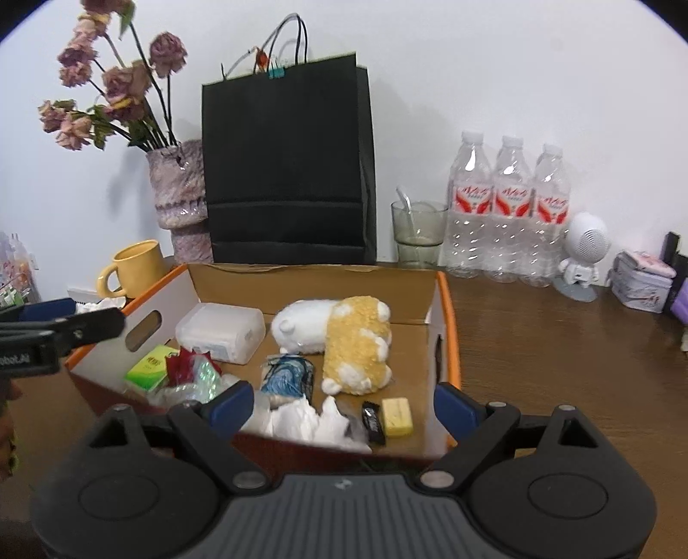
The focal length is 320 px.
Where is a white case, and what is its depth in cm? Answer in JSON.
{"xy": [225, 330], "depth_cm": 31.2}
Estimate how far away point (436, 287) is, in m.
0.330
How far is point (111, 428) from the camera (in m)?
0.067
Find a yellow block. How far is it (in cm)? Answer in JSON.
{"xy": [397, 424], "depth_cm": 23.8}
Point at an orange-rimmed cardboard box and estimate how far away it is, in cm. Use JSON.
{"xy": [424, 352], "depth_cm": 33.0}
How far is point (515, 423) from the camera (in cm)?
7.7
